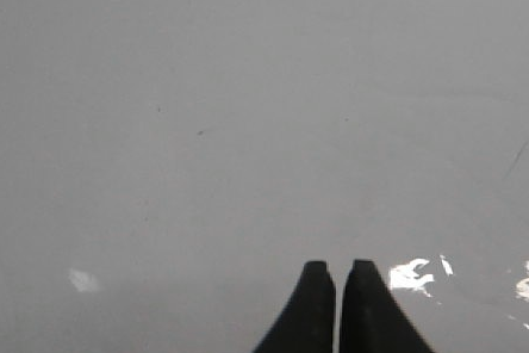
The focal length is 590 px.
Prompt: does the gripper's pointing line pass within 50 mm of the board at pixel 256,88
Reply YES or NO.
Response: YES.

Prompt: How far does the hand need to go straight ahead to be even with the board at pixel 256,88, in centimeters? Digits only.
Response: 10.5

